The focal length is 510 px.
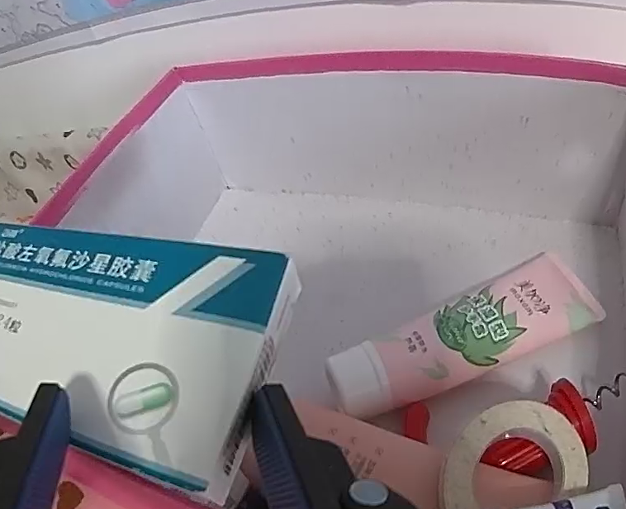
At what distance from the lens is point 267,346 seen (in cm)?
12.0

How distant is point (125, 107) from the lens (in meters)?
0.40

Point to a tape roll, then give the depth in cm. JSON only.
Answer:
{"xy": [516, 454], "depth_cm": 18.1}

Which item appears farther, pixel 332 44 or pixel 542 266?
pixel 332 44

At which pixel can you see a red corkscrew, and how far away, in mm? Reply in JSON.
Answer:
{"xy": [574, 401], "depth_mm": 180}

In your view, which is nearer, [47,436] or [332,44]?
[47,436]

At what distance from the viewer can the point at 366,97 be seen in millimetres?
284

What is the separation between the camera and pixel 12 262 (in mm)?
144

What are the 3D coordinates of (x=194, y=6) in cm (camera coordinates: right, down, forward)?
(-7.1, -17.0, 31.2)

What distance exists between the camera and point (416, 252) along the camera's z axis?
30.1 centimetres

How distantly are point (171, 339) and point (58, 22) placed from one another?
351 mm

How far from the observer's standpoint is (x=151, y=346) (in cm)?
12.0

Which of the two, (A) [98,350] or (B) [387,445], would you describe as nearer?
(A) [98,350]

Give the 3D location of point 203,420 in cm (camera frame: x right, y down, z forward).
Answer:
(-2.3, 3.7, 10.8)

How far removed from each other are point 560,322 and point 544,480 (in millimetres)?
84

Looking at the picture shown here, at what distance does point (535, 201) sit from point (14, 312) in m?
0.28

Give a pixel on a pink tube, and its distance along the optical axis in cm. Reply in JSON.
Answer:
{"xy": [467, 335], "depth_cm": 22.1}

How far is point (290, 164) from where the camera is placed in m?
0.34

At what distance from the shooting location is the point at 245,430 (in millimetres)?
114

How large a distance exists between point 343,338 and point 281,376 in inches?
1.50
